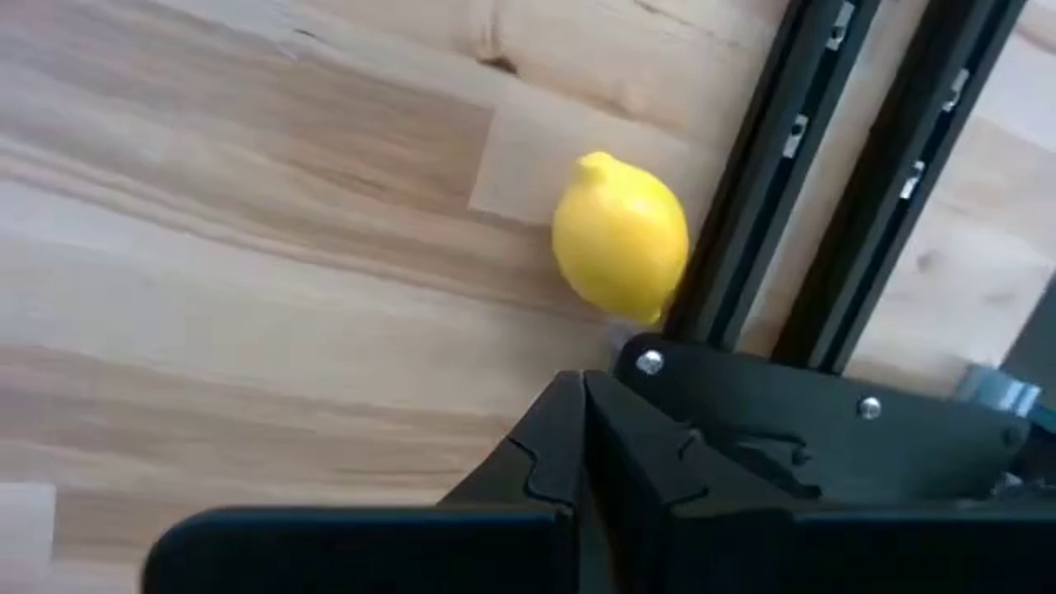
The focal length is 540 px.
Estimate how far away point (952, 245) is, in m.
0.26
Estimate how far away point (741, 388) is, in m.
0.22
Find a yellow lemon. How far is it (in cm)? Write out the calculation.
Pixel: (621, 236)
Opposite edges: (591, 302), (650, 175)
Size in the image = √((650 − 591)² + (302 − 175)²) = 140 px
Actual size ≈ 4.8 cm
Depth = focal length × actual size ÷ size in the image = 540 × 4.8 ÷ 140 = 18.5 cm
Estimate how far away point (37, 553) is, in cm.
20.8
